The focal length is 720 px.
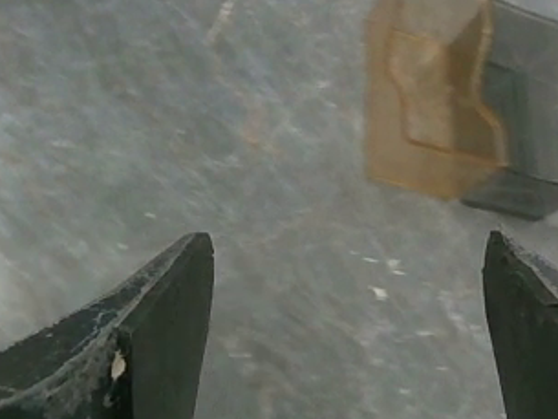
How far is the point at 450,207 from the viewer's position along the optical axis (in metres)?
0.525

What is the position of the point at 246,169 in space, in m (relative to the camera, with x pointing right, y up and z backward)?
(-0.021, 0.027, -0.476)

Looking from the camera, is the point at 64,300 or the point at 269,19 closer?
the point at 64,300

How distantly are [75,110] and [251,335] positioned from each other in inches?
6.87

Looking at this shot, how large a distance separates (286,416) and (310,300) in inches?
2.83

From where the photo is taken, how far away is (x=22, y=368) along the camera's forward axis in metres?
0.088

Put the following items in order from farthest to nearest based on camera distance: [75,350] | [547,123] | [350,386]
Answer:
[547,123]
[350,386]
[75,350]

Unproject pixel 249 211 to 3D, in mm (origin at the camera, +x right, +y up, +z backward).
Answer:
(-18, -1, -465)

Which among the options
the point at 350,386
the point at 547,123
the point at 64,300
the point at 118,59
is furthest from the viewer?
the point at 547,123

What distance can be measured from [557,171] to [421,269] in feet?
0.471

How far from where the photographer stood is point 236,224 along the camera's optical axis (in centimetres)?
45.8

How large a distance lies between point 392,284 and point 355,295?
30 mm

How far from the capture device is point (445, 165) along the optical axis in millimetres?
474

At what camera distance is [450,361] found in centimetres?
47.2

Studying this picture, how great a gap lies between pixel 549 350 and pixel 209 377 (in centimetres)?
33.1

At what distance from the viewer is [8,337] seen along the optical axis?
38.7 cm

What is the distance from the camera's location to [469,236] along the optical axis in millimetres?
520

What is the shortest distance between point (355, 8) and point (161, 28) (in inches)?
6.60

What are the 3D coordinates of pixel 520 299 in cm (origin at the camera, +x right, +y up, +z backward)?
(4.0, -1.5, -11.6)

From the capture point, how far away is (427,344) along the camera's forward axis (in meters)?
0.470

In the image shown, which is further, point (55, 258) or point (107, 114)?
point (107, 114)

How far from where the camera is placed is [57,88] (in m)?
0.453
